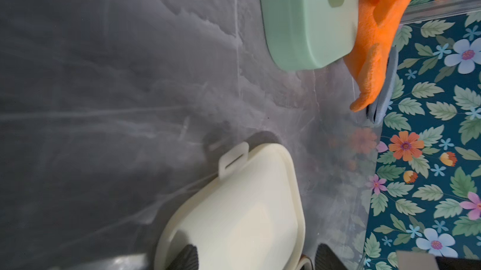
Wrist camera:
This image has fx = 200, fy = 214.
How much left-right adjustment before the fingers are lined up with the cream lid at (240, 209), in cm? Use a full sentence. The arm's lateral step to align the jaws with the cream lid at (240, 209) is 1.3 centimeters left.
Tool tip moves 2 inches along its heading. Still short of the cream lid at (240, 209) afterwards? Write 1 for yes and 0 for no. 0
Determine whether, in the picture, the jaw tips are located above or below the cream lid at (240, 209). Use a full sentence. In the picture, the jaw tips are below the cream lid at (240, 209).
